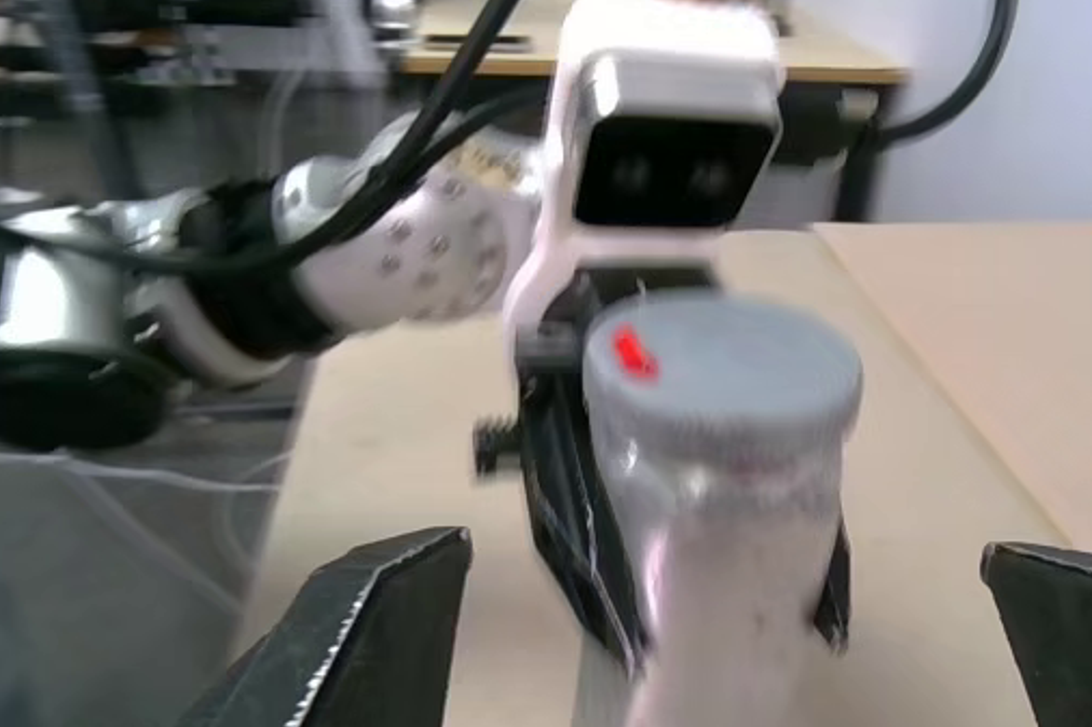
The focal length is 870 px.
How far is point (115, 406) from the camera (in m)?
0.291
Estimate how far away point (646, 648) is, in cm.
15.4
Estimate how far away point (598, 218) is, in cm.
20.1
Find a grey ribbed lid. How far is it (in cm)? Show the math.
Pixel: (702, 374)
Endpoints: (585, 376), (862, 376)
Apparent size = 862 - 585 = 277 px
Actual size ~ 4.8 cm
Distance from the camera = focal length * actual size / apparent size = 870 * 4.8 / 277 = 15.1 cm
